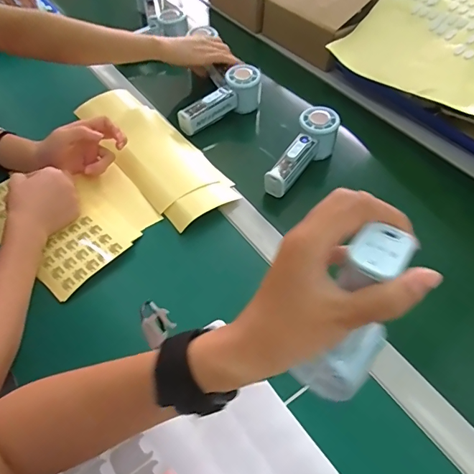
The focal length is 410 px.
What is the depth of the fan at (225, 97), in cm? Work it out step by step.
Opposite edges: (177, 114), (261, 81)
Real size ≈ 14.6 cm
Size in the image = √((261 − 177)² + (114 − 81)²) = 90 px
Distance from the camera = focal length × real size ÷ size in the image = 410 × 14.6 ÷ 90 = 66.5 cm
